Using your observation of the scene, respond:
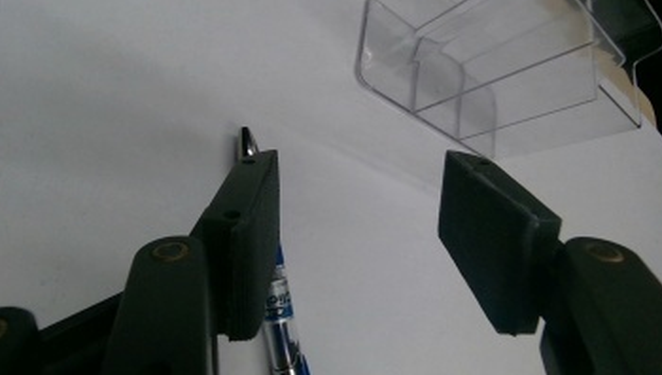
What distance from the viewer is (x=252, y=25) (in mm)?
180

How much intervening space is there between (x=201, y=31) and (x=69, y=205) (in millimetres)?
83

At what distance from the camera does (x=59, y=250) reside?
12.4cm

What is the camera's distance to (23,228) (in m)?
0.119

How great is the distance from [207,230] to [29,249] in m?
0.079

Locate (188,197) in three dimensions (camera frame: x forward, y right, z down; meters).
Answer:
(0.150, -0.052, 0.004)

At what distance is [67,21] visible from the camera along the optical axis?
13.5 cm

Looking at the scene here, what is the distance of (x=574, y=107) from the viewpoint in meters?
0.200

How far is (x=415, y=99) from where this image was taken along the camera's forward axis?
22.1 cm

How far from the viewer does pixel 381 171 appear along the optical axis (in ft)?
0.699

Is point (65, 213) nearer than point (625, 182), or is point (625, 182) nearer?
point (65, 213)

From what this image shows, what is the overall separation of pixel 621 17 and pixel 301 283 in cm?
21.5

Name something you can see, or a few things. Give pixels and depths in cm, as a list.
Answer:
- pen (286, 338): 15.3 cm

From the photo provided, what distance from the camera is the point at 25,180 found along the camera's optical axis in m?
0.121

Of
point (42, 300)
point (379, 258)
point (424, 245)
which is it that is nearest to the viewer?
point (42, 300)

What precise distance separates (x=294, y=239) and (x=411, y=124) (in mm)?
104

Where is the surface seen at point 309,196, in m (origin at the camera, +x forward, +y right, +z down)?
(0.183, -0.010, 0.004)

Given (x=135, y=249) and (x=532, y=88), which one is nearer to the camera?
(x=135, y=249)
